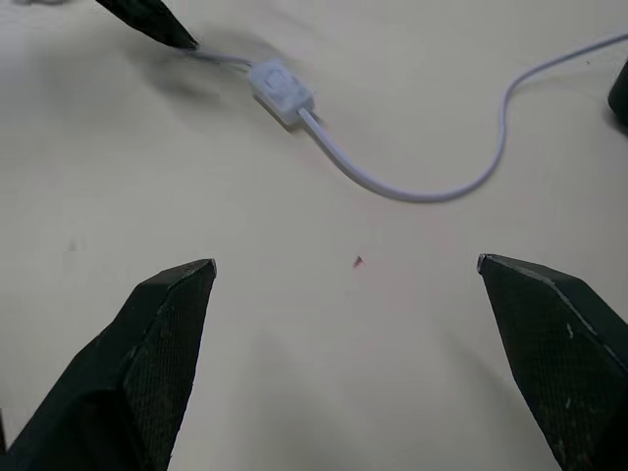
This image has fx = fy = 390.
1. Which is farther away in this picture, the switch at (282, 89) or point (185, 285)?
Options: point (185, 285) | the switch at (282, 89)
the switch at (282, 89)
2. How far is point (307, 434) from me, looking through this camera?
Options: 9.2 inches | 4.5 inches | 2.2 inches | 1.1 inches
4.5 inches
3. I'm wondering how far point (134, 320) is from the switch at (282, 89).
Options: 31.7 inches | 8.3 inches | 13.0 inches | 20.3 inches
8.3 inches
4. Based on this photo, what's the distance between point (420, 226) and point (558, 347)?
Options: 3.7 inches | 5.3 inches | 7.7 inches
5.3 inches
5. what depth is point (134, 320) at
Options: 1.2 inches | 2.6 inches
2.6 inches
6. What is the depth value of point (420, 226)?
Options: 3.9 inches | 8.0 inches
8.0 inches
7. what is distance between point (185, 285) and point (307, 434)
Options: 1.6 inches | 2.6 inches
2.6 inches
